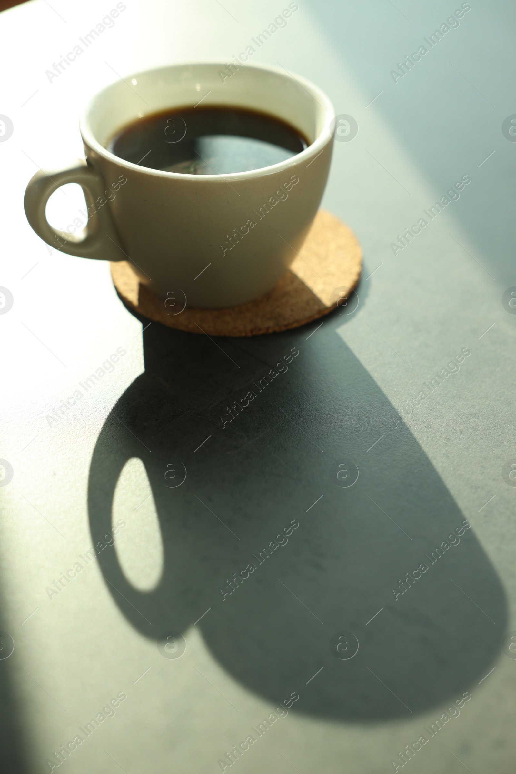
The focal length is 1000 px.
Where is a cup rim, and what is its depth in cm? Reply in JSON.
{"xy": [232, 175], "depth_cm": 34.3}
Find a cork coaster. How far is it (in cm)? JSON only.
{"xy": [278, 305], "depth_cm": 39.2}
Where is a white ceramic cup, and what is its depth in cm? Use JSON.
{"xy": [187, 207], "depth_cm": 34.7}
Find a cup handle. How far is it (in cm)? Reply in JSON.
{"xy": [96, 213], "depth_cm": 37.1}
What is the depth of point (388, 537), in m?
0.325
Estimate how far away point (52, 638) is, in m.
0.307
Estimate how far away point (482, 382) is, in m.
0.370
